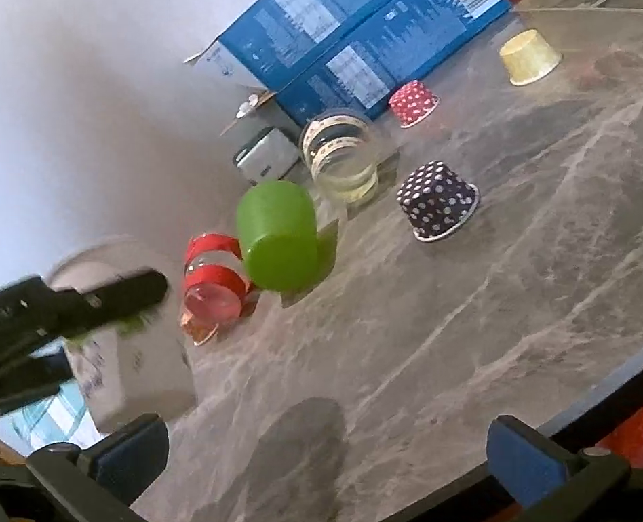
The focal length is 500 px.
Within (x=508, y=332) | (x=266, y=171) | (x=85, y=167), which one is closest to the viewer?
(x=508, y=332)

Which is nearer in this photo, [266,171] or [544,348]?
[544,348]

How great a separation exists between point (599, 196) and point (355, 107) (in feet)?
1.35

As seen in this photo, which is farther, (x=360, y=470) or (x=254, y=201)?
(x=254, y=201)

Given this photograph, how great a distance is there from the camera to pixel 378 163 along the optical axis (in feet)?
1.49

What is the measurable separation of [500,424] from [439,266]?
0.525 ft

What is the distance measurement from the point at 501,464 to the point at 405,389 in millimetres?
109

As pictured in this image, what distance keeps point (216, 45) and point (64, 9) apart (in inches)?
16.15

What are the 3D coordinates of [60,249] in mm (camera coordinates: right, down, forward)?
(-509, -30, 897)

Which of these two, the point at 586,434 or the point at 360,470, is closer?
the point at 586,434

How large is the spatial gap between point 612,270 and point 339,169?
0.866ft

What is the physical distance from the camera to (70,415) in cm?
92.8

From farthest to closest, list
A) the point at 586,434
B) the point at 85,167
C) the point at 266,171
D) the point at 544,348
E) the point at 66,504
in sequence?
the point at 85,167 → the point at 266,171 → the point at 544,348 → the point at 586,434 → the point at 66,504

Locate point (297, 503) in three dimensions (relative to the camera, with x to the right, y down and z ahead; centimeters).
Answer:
(-1.2, 11.3, 21.8)

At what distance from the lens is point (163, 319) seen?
0.22m

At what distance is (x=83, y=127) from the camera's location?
80.4 cm

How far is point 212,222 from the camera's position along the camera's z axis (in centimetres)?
89.4

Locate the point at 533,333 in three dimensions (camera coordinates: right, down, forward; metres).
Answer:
(0.084, 0.028, 0.187)

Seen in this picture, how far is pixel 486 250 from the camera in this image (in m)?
0.25

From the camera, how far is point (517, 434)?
10.8 centimetres

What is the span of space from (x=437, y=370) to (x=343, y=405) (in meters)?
0.06

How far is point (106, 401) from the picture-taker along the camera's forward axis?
0.20 metres

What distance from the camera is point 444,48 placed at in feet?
1.80
